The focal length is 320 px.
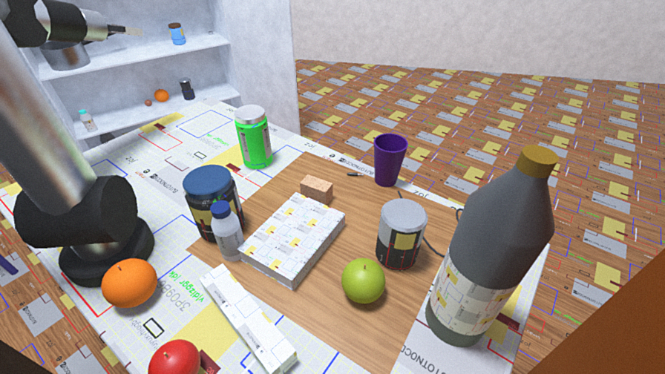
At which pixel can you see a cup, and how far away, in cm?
(388,159), 66.6 cm

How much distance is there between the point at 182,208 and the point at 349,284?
402mm

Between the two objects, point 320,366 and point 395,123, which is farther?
point 395,123

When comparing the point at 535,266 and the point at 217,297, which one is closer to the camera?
the point at 217,297

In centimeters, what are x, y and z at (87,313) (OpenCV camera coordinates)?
(-38.1, 19.7, 50.5)

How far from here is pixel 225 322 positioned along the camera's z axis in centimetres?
49.5

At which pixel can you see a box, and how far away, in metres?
(317, 189), 0.660 metres

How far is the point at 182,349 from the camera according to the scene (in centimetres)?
41.5

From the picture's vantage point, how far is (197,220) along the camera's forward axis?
57.0 centimetres

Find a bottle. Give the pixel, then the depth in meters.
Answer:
[493, 248], 0.329 meters

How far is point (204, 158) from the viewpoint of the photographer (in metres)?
0.81

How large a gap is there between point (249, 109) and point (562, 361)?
852 millimetres

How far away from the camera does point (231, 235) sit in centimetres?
53.6

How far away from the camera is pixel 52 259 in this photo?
1.905 feet

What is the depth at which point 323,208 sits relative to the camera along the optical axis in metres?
0.63

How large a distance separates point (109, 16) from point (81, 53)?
267 mm

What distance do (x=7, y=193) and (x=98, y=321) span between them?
457 millimetres

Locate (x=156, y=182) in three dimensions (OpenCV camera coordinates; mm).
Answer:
(-402, -11, 739)

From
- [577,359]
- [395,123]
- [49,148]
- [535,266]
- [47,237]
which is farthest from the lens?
[395,123]

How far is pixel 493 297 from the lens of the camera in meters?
0.38

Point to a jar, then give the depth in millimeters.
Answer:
(253, 136), 708 millimeters
